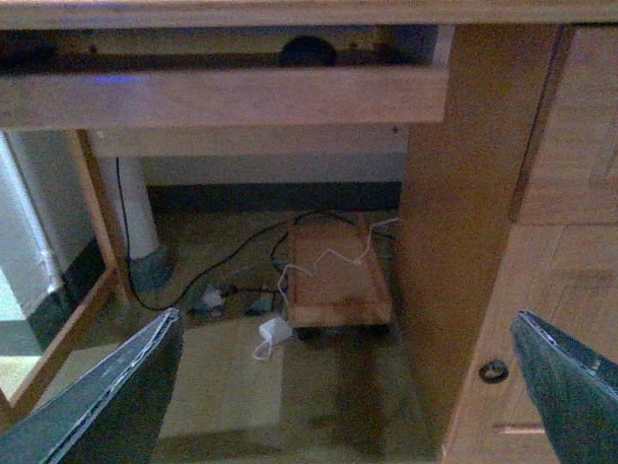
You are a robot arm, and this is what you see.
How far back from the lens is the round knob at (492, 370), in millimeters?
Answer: 578
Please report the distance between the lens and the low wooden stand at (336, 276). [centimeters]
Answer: 108.6
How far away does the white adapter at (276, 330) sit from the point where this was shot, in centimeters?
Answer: 96.7
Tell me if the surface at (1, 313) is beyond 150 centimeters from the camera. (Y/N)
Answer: N.
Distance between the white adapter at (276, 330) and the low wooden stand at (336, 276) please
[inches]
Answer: 8.8
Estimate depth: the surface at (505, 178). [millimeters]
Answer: 464
